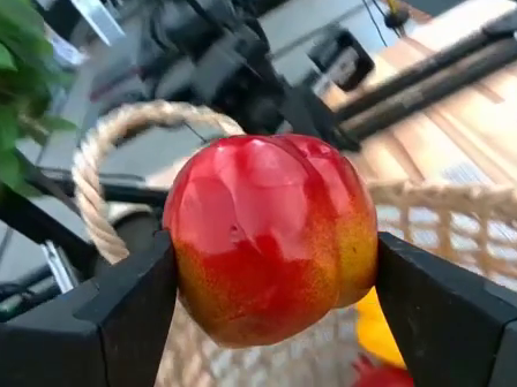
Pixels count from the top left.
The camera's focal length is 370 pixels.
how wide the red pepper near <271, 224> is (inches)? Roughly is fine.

2

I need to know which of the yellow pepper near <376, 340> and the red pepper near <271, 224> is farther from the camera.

yellow pepper

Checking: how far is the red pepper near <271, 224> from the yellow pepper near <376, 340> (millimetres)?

231

